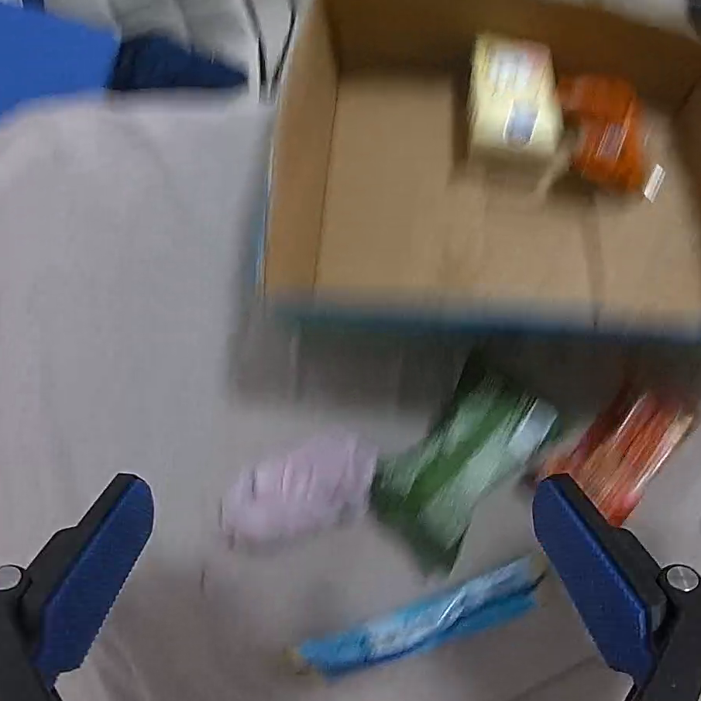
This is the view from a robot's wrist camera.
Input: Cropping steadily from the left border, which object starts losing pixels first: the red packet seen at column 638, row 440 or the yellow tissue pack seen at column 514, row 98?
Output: the yellow tissue pack
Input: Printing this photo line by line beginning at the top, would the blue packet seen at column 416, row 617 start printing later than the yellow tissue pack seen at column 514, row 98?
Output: yes
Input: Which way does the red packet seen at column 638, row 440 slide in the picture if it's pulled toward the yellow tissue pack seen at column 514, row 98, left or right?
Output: left
